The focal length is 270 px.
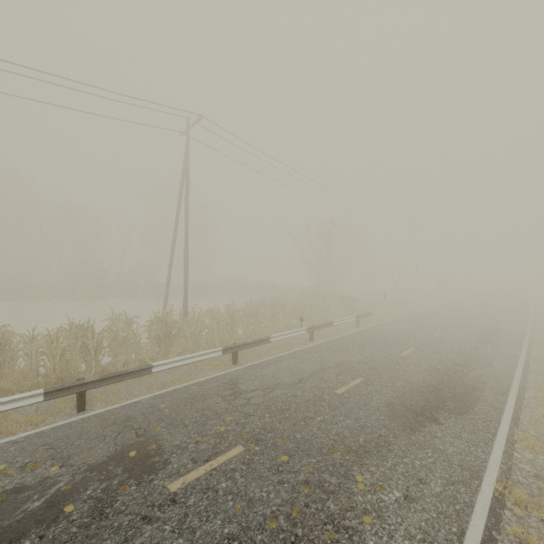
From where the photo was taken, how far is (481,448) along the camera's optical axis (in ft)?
19.5

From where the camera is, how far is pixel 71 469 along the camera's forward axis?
4875 millimetres

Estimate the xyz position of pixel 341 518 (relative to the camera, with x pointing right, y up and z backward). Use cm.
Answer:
(105, -375, -414)

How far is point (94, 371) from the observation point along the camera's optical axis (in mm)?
9289

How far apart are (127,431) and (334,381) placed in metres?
5.95

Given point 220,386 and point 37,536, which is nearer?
point 37,536

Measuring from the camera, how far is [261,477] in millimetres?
4820

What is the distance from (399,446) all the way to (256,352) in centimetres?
734

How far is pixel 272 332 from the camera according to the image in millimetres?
15000

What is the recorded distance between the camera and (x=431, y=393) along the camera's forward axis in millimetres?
8320

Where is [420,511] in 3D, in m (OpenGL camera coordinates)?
(2.37, -3.82, -4.34)

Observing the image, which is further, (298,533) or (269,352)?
(269,352)

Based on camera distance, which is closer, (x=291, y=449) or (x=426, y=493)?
(x=426, y=493)

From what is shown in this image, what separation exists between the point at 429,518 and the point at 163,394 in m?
6.65

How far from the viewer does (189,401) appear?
24.3ft

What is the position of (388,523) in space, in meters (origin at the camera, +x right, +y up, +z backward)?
(1.75, -3.79, -4.11)

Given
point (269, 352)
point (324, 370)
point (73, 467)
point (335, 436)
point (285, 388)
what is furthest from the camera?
point (269, 352)

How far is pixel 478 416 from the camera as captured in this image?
722 cm

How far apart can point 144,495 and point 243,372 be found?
526cm

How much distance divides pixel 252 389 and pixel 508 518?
229 inches

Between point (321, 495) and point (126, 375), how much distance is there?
593cm

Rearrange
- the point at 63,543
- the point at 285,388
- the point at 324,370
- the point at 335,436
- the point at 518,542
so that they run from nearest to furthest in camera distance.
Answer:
1. the point at 63,543
2. the point at 518,542
3. the point at 335,436
4. the point at 285,388
5. the point at 324,370
